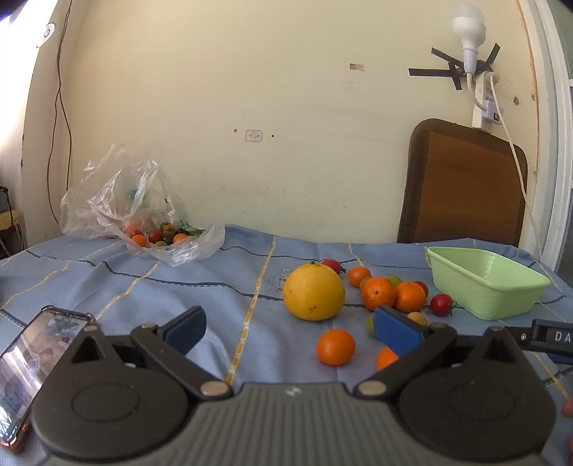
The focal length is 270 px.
Input: What is the distance between the camera and the big yellow citrus located at column 313, row 292? Measure in inches. Just the number.
Output: 9.9
Input: Teleop here, how wide is the lone orange located at column 335, row 347 so I can set the jaws? Measure in inches. Just the number.
Output: 1.2
Input: How far into the scene is the lone orange located at column 335, row 347, counting from the camera? Measure in inches. Just the number.
Output: 7.8
